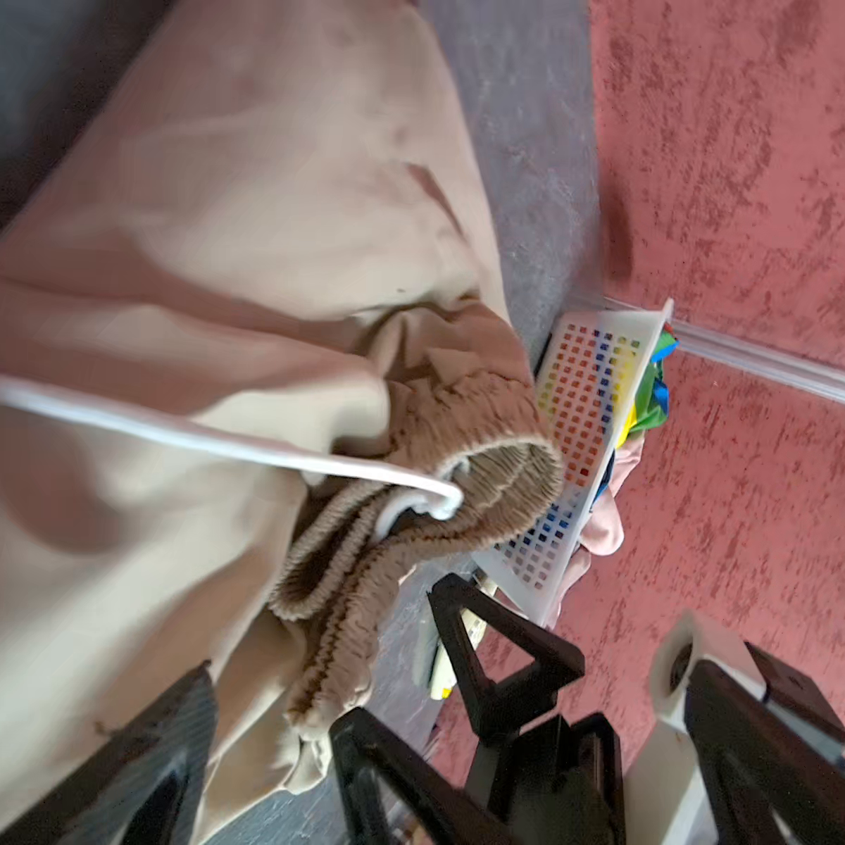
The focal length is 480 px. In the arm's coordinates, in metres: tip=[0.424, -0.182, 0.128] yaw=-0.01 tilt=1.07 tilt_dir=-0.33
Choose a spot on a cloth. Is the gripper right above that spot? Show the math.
Cloth: at (242, 271)
Going straight down, the gripper lands at: (194, 527)
Gap right in the picture: about 0.034 m
Gap up in the picture: about 0.050 m
Picture right, in the arm's axes = (cos(yaw), sin(yaw)) = (cos(-0.01), sin(-0.01)) = (1.000, -0.010)
Picture up, in the arm's axes = (-sin(yaw), cos(yaw)) = (0.010, 1.000)
Move = gap right * picture right + gap up * picture up = 0.034 * (1.000, -0.010) + 0.050 * (0.010, 1.000) = (0.035, 0.050) m
New position = tip + move = (0.424, -0.182) + (0.035, 0.050) = (0.459, -0.132) m
Length of the move = sqrt(0.035^2 + 0.050^2) = 0.061 m
Lined up (within 0.02 m)? 0.061 >= 0.02, so no
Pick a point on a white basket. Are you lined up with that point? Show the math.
White basket: at (599, 350)
Going straight down, the gripper lands at: (194, 527)
Gap right in the picture: about 0.384 m
Gap up in the picture: about -0.170 m, ignoring height (the point only appears above the landing spot because of the viewpoint)
Picture right, in the arm's axes = (cos(yaw), sin(yaw)) = (cos(-0.01), sin(-0.01)) = (1.000, -0.010)
Picture up, in the arm's axes = (-sin(yaw), cos(yaw)) = (0.010, 1.000)
Move = gap right * picture right + gap up * picture up = 0.384 * (1.000, -0.010) + (-0.170) * (0.010, 1.000) = (0.382, -0.174) m
New position = tip + move = (0.424, -0.182) + (0.382, -0.174) = (0.806, -0.356) m
Length of the move = sqrt(0.382^2 + (-0.174)^2) = 0.420 m
Lined up (within 0.02 m)? 0.420 >= 0.02, so no
